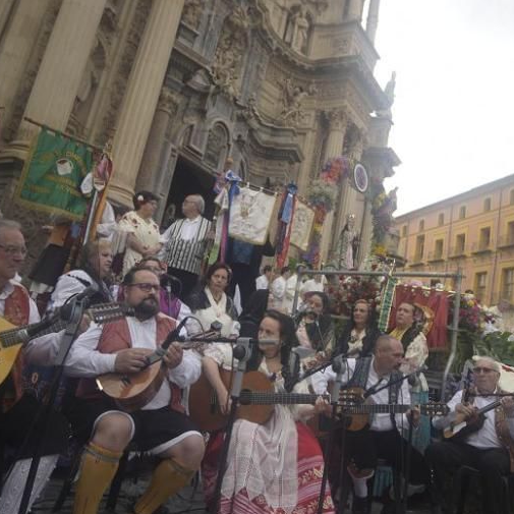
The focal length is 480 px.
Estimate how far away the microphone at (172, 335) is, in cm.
272.9
